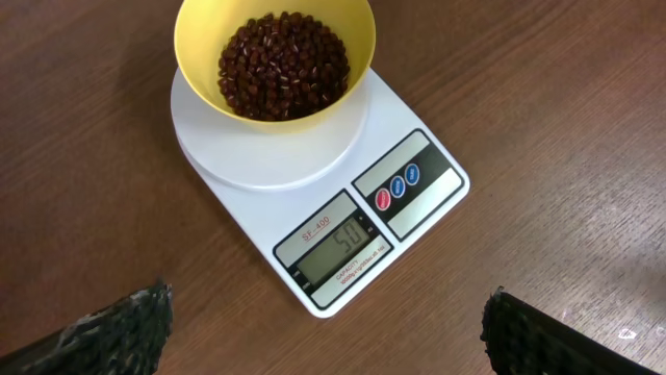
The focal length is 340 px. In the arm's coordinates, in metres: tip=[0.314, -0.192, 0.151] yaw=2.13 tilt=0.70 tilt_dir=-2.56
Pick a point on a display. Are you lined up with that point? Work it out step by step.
Display: at (335, 250)
Where the gripper would land, going straight down: (335, 287)
Error right in the image ≈ 0.000 m
Error up in the image ≈ 0.026 m
Image right, in the arm's axes = (cos(yaw), sin(yaw)) = (cos(2.13), sin(2.13)) = (-0.531, 0.848)
Image up, in the arm's axes = (-sin(yaw), cos(yaw)) = (-0.848, -0.531)
Move = error right * image right + error up * image up = 0.000 * (-0.531, 0.848) + 0.026 * (-0.848, -0.531) = (-0.022, -0.014) m
Goal = tip + move = (0.314, -0.192) + (-0.022, -0.014) = (0.292, -0.206) m
Length of the move = sqrt((-0.022)^2 + (-0.014)^2) = 0.026 m
Lined up (within 0.02 m)? 0.026 >= 0.02, so no
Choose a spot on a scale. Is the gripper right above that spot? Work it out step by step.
Scale: at (261, 168)
Where the gripper would land, going straight down: (335, 287)
Error right in the image ≈ -0.051 m
Error up in the image ≈ 0.080 m
Image right, in the arm's axes = (cos(yaw), sin(yaw)) = (cos(2.13), sin(2.13)) = (-0.531, 0.848)
Image up, in the arm's axes = (-sin(yaw), cos(yaw)) = (-0.848, -0.531)
Move = error right * image right + error up * image up = -0.051 * (-0.531, 0.848) + 0.080 * (-0.848, -0.531) = (-0.041, -0.086) m
Goal = tip + move = (0.314, -0.192) + (-0.041, -0.086) = (0.273, -0.278) m
Length of the move = sqrt((-0.041)^2 + (-0.086)^2) = 0.095 m
Lined up (within 0.02 m)? 0.095 >= 0.02, so no
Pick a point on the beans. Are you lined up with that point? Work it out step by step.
Beans: at (283, 65)
Where the gripper would land, going straight down: (335, 287)
Error right in the image ≈ -0.036 m
Error up in the image ≈ 0.148 m
Image right, in the arm's axes = (cos(yaw), sin(yaw)) = (cos(2.13), sin(2.13)) = (-0.531, 0.848)
Image up, in the arm's axes = (-sin(yaw), cos(yaw)) = (-0.848, -0.531)
Move = error right * image right + error up * image up = -0.036 * (-0.531, 0.848) + 0.148 * (-0.848, -0.531) = (-0.106, -0.109) m
Goal = tip + move = (0.314, -0.192) + (-0.106, -0.109) = (0.208, -0.301) m
Length of the move = sqrt((-0.106)^2 + (-0.109)^2) = 0.152 m
Lined up (within 0.02 m)? 0.152 >= 0.02, so no
